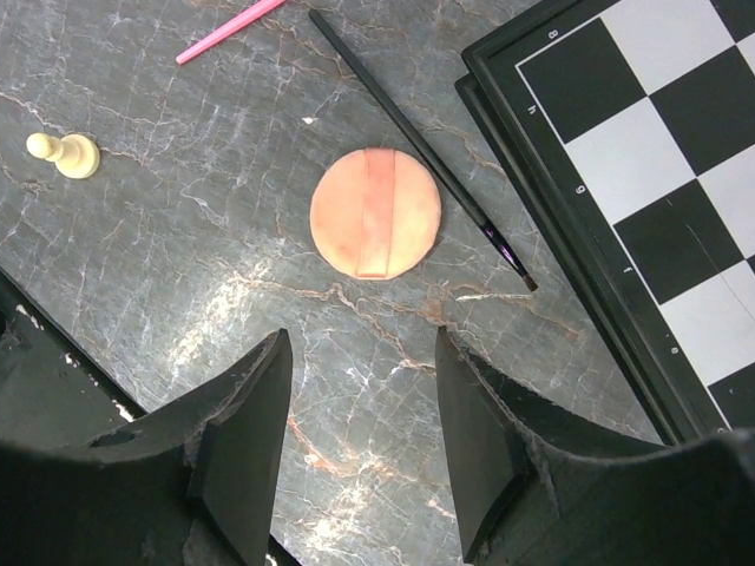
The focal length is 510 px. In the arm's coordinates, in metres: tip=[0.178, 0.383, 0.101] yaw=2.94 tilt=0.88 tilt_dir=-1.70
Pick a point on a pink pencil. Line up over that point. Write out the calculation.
Pink pencil: at (223, 30)
Where the gripper would land: (382, 319)
Gap right in the picture ≈ -0.074 m
Gap up in the picture ≈ 0.136 m
Picture right, in the arm's axes = (cos(yaw), sin(yaw)) = (cos(2.94), sin(2.94)) = (-0.980, 0.200)
Picture up, in the arm's axes = (-sin(yaw), cos(yaw)) = (-0.200, -0.980)
Move = gap right × picture right + gap up × picture up = -0.074 × (-0.980, 0.200) + 0.136 × (-0.200, -0.980) = (0.045, -0.148) m
New position = tip + move = (0.178, 0.383) + (0.045, -0.148) = (0.223, 0.235) m
Distance to move = √(0.045² + (-0.148)²) = 0.155 m
Lined up already (within 0.02 m)? 0.155 ≥ 0.02, so no
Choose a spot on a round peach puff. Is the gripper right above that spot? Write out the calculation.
Round peach puff: at (375, 214)
Where the gripper would land: (382, 319)
Gap right in the picture ≈ -0.002 m
Gap up in the picture ≈ 0.048 m
Picture right, in the arm's axes = (cos(yaw), sin(yaw)) = (cos(2.94), sin(2.94)) = (-0.980, 0.200)
Picture up, in the arm's axes = (-sin(yaw), cos(yaw)) = (-0.200, -0.980)
Move = gap right × picture right + gap up × picture up = -0.002 × (-0.980, 0.200) + 0.048 × (-0.200, -0.980) = (-0.008, -0.047) m
New position = tip + move = (0.178, 0.383) + (-0.008, -0.047) = (0.170, 0.336) m
Distance to move = √((-0.008)² + (-0.047)²) = 0.048 m
Lined up (within 0.02 m)? 0.048 ≥ 0.02, so no
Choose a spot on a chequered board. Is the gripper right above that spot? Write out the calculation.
Chequered board: at (684, 155)
Where the gripper would land: (382, 319)
Gap right in the picture ≈ 0.116 m
Gap up in the picture ≈ 0.065 m
Picture right, in the arm's axes = (cos(yaw), sin(yaw)) = (cos(2.94), sin(2.94)) = (-0.980, 0.200)
Picture up, in the arm's axes = (-sin(yaw), cos(yaw)) = (-0.200, -0.980)
Move = gap right × picture right + gap up × picture up = 0.116 × (-0.980, 0.200) + 0.065 × (-0.200, -0.980) = (-0.127, -0.041) m
New position = tip + move = (0.178, 0.383) + (-0.127, -0.041) = (0.051, 0.342) m
Distance to move = √((-0.127)² + (-0.041)²) = 0.133 m
Lined up (within 0.02 m)? 0.133 ≥ 0.02, so no
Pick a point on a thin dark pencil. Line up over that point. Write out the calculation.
Thin dark pencil: at (408, 131)
Where the gripper would land: (382, 319)
Gap right in the picture ≈ 0.013 m
Gap up in the picture ≈ 0.086 m
Picture right, in the arm's axes = (cos(yaw), sin(yaw)) = (cos(2.94), sin(2.94)) = (-0.980, 0.200)
Picture up, in the arm's axes = (-sin(yaw), cos(yaw)) = (-0.200, -0.980)
Move = gap right × picture right + gap up × picture up = 0.013 × (-0.980, 0.200) + 0.086 × (-0.200, -0.980) = (-0.030, -0.082) m
New position = tip + move = (0.178, 0.383) + (-0.030, -0.082) = (0.148, 0.301) m
Distance to move = √((-0.030)² + (-0.082)²) = 0.087 m
Lined up already (within 0.02 m)? 0.087 ≥ 0.02, so no
